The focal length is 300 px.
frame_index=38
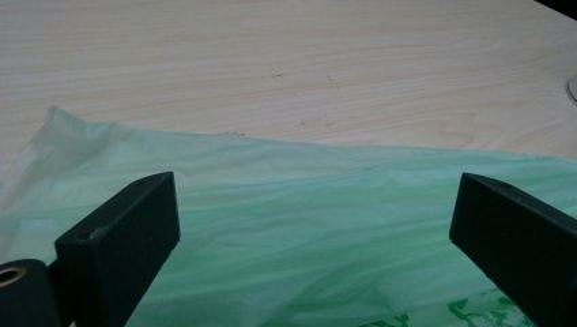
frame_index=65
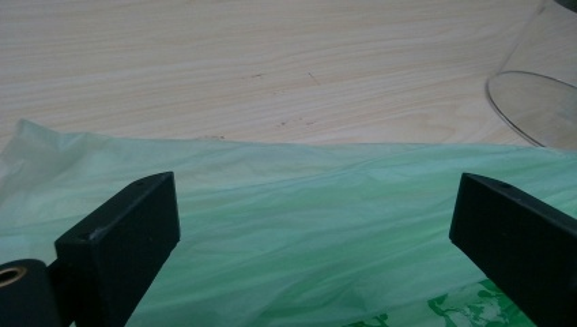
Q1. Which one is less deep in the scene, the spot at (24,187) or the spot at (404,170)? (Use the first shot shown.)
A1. the spot at (24,187)

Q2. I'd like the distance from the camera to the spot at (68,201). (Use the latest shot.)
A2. 0.150 meters

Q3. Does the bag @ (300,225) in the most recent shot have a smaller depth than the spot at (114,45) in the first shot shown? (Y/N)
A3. Y

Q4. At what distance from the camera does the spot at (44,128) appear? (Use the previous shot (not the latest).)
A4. 0.173 meters

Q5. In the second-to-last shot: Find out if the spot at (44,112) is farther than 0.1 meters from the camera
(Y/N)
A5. Y

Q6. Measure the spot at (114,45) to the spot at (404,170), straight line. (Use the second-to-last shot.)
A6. 0.243 meters

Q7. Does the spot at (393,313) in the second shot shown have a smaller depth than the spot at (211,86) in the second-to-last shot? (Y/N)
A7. Y

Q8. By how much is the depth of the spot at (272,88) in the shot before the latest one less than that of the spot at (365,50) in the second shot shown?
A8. 0.066 meters

